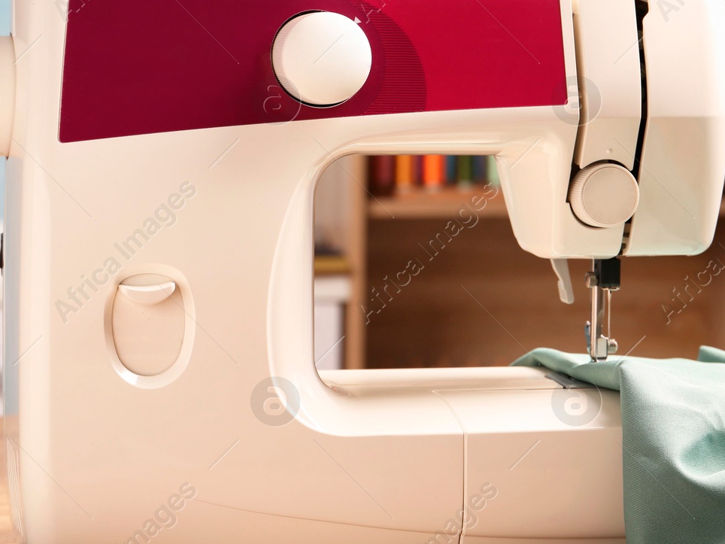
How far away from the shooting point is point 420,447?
873mm

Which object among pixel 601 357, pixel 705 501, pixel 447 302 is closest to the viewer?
pixel 705 501

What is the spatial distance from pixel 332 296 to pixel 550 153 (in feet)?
5.09

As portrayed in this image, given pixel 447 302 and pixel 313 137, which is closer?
pixel 313 137

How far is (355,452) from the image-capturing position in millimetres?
869

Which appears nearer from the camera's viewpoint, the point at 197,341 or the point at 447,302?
the point at 197,341

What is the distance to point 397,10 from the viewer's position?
35.0 inches

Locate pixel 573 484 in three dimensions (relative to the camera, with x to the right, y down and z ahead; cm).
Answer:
(18, 18, 89)

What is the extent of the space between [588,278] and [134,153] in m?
0.43

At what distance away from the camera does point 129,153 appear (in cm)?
85

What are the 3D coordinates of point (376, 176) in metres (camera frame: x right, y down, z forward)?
(0.03, -0.23, 2.52)

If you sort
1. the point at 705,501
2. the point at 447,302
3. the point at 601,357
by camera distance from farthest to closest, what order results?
the point at 447,302, the point at 601,357, the point at 705,501

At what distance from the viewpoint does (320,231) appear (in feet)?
9.68

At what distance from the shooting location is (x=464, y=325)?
287 centimetres

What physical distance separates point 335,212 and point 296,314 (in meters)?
1.93

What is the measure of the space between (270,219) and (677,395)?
376 mm

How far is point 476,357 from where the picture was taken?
9.46 ft

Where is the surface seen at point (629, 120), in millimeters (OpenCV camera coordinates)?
(237, -134, 909)

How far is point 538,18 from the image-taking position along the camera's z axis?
2.98ft

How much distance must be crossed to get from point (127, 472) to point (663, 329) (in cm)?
234

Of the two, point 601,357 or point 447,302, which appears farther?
point 447,302

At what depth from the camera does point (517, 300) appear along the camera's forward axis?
9.35ft

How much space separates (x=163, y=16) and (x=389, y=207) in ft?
5.34
